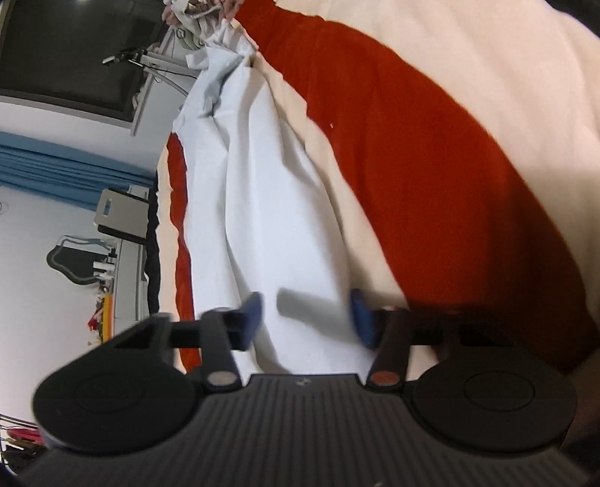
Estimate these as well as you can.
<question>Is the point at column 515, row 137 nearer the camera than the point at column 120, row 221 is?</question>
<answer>yep</answer>
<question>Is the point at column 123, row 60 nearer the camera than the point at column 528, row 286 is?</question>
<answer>nope</answer>
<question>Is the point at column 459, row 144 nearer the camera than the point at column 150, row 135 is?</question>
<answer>yep</answer>
